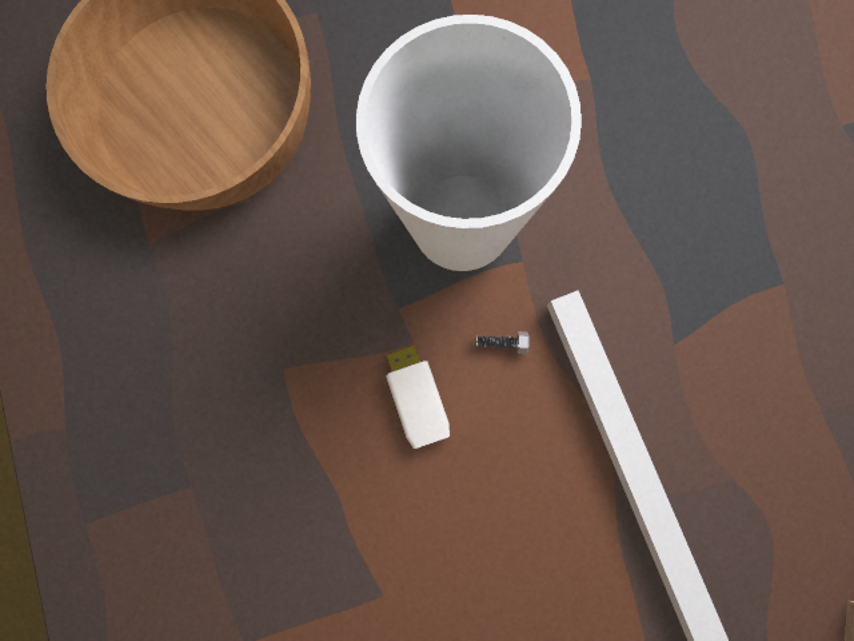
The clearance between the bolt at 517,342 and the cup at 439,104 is 3.2 cm.
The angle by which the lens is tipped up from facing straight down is 8°.
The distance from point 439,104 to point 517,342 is 11.4 cm.
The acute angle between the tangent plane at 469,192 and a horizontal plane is 0°.
